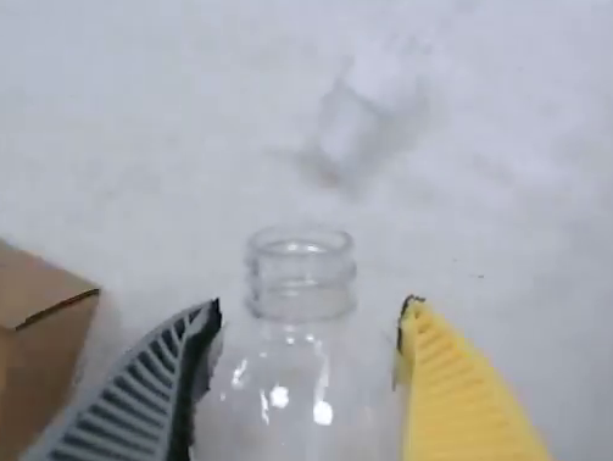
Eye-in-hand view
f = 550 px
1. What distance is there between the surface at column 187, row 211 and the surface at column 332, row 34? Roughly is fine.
They're about 8 centimetres apart.
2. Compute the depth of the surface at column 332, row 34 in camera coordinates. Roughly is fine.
About 20 centimetres from the camera.
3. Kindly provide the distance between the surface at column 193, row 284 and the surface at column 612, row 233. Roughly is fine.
It's about 15 centimetres.
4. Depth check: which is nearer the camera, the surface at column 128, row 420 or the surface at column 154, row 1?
The surface at column 128, row 420 is closer.
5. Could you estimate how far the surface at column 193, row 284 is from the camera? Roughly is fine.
The depth is 22 centimetres.
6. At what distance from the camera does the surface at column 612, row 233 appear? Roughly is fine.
That's 20 centimetres.
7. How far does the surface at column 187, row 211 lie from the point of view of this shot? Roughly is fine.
Close to 21 centimetres.
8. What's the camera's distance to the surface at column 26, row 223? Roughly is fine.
22 centimetres from the camera.
